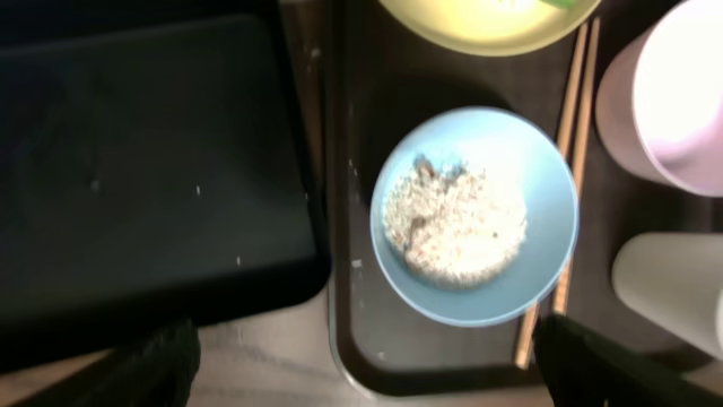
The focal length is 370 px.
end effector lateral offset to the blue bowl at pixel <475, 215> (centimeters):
right 7.2
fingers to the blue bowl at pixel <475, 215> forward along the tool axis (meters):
0.140
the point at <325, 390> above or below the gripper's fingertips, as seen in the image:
below
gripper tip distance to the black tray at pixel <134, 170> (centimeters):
19.8
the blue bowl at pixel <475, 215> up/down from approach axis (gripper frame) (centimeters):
down 3.9
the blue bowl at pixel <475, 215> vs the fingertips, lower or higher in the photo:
higher
